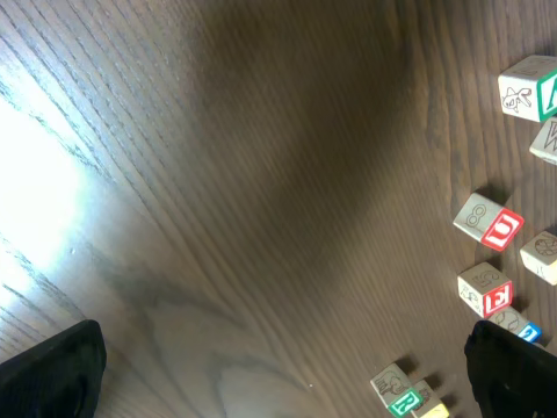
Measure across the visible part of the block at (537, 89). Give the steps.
Physical span ≈ 4.4 cm
Endpoints: (537, 56), (537, 121)
Span in the image = 121 − 56 = 65 px
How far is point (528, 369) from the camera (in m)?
0.071
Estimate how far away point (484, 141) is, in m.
0.278
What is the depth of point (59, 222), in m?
0.210
